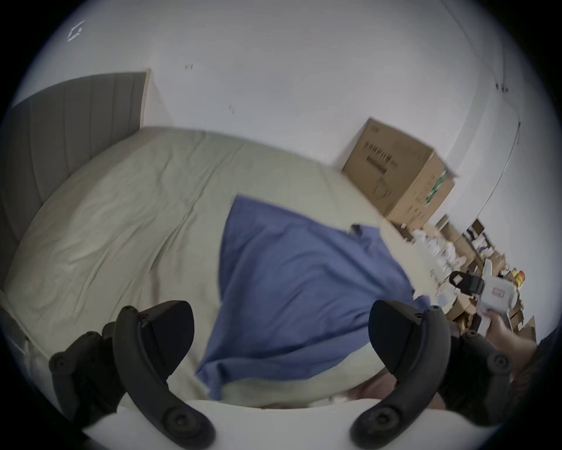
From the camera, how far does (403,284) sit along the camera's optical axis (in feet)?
1.411

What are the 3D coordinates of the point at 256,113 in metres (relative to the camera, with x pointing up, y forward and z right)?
(0.691, 0.867, -0.153)

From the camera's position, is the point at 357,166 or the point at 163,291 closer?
the point at 163,291

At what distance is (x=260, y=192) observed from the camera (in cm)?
53.5

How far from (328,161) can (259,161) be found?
2.266ft

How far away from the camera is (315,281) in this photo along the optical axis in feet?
1.141

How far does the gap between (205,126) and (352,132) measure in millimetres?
1032

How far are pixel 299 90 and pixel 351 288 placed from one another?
1.077 meters

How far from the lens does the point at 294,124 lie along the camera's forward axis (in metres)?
0.963

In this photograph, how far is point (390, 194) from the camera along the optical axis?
815 millimetres

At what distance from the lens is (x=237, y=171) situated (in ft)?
1.918

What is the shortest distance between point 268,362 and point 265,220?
320mm

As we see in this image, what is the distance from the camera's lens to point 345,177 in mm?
1126

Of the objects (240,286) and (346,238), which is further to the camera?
(346,238)

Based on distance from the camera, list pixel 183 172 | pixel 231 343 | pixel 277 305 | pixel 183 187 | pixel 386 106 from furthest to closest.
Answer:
pixel 386 106, pixel 183 172, pixel 183 187, pixel 277 305, pixel 231 343

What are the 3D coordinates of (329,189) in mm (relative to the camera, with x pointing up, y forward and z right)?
(182, 799, 243)

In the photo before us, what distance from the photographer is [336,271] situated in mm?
385

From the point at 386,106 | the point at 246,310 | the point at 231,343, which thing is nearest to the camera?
the point at 231,343

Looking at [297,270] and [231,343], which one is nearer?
[231,343]

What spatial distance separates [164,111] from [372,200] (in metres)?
1.425

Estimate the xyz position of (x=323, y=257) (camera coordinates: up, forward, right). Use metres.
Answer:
(-0.079, 0.403, 0.106)

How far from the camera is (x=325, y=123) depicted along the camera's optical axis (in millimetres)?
981

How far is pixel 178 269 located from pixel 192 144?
649 mm
